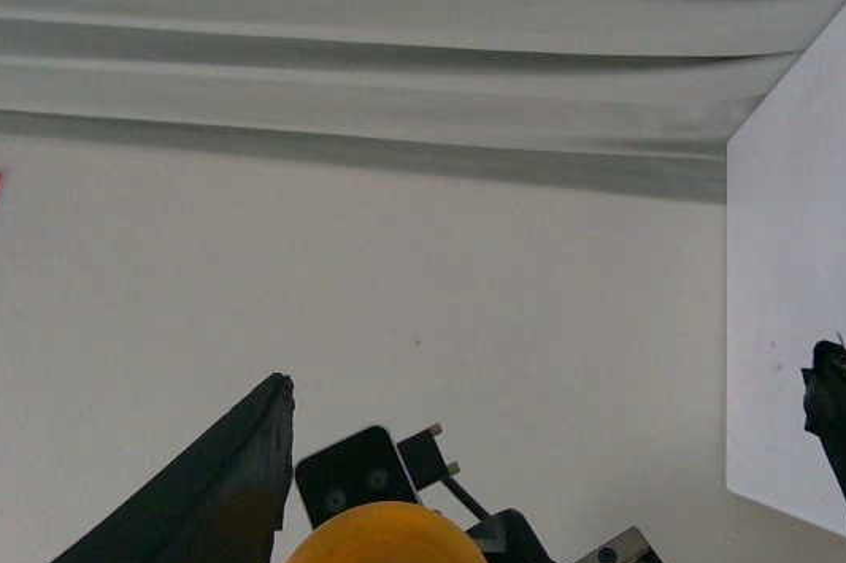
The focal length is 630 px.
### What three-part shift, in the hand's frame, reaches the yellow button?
left 2.2cm, down 2.1cm, back 1.6cm

